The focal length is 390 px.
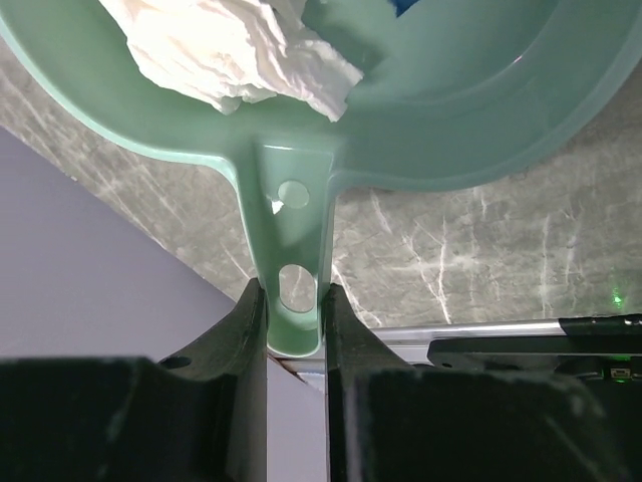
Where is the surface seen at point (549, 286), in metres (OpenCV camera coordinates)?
(0.099, 0.019, 0.168)

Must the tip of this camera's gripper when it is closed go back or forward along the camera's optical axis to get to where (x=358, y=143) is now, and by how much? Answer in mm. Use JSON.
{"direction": "back", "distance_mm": 43}

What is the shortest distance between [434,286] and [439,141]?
0.113m

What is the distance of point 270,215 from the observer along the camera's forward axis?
0.117 metres

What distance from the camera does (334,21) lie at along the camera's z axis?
0.102 meters

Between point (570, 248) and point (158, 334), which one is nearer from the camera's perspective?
point (570, 248)

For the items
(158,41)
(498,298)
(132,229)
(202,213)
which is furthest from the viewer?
(132,229)

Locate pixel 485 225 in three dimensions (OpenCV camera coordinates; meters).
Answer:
(0.065, -0.007, 0.155)

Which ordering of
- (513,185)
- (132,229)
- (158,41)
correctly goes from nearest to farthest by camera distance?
(158,41) → (513,185) → (132,229)

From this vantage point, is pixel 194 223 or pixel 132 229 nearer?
pixel 194 223

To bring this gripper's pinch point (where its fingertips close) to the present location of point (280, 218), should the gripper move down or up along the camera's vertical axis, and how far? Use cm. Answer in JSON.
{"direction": "up", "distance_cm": 2.5}

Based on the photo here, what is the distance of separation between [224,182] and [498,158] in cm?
14.3

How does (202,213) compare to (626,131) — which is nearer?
(626,131)

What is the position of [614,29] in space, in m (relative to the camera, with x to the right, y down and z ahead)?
(0.056, -0.040, 0.074)

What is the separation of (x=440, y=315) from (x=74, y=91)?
0.642 feet

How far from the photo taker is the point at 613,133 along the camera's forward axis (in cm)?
10.9

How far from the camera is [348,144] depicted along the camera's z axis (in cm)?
10.6

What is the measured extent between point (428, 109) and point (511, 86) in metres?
0.022

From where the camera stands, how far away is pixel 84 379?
0.110 ft

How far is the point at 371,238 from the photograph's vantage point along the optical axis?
190 mm

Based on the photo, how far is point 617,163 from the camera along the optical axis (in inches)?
4.54

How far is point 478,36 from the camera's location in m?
0.098

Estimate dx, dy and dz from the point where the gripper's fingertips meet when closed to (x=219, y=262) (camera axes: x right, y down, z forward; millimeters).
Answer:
(-66, -4, 132)

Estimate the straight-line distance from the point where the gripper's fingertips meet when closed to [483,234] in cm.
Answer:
7.6

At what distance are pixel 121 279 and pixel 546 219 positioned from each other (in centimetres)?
30.0

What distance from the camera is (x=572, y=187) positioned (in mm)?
127

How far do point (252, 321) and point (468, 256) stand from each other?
11.1cm
